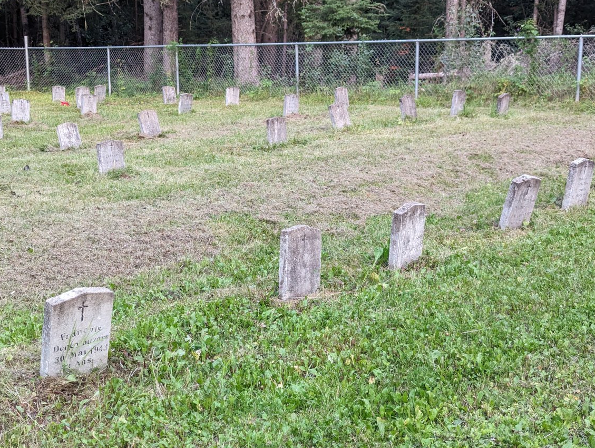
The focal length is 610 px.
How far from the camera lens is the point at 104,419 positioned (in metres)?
3.36

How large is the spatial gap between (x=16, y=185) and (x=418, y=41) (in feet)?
41.2

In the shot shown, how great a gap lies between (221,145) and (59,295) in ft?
27.2

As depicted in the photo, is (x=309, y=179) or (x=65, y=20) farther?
(x=65, y=20)

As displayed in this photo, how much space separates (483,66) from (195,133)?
911 cm

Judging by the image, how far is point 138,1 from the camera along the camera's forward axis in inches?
1542

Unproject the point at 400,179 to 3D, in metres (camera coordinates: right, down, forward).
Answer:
(1.51, -0.65, 8.90)

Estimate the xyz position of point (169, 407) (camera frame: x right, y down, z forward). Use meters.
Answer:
(-0.73, 1.05, 3.46)

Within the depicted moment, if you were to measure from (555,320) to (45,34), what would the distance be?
97.1 ft

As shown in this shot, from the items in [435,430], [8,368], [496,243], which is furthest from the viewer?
[496,243]

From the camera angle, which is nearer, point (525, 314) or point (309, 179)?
point (525, 314)

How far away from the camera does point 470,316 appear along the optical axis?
433 cm

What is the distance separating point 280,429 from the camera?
324 cm

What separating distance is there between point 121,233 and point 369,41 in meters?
14.2

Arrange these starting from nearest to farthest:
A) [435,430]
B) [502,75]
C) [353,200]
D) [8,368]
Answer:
[435,430], [8,368], [353,200], [502,75]

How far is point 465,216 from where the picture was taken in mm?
7302

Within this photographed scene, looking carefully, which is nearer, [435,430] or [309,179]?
[435,430]

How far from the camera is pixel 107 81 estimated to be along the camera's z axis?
24378mm

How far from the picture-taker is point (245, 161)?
10.2 metres

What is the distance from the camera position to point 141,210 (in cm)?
745

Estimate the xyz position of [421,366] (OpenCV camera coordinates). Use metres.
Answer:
(0.77, 0.88, 3.73)

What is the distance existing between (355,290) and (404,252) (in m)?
0.74

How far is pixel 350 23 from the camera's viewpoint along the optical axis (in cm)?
2452
